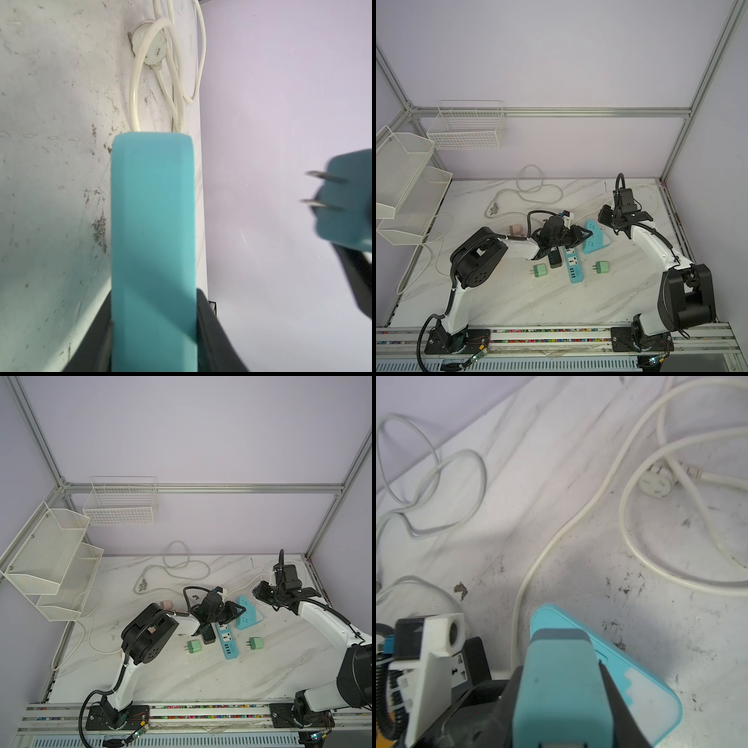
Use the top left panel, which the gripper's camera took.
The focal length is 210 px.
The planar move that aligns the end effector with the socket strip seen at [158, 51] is 0.5 centimeters to the right and 10.3 centimeters up.
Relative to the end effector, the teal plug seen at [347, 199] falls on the right.
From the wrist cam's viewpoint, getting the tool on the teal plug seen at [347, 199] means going up.
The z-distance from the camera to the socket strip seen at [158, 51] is 20.3 centimeters.
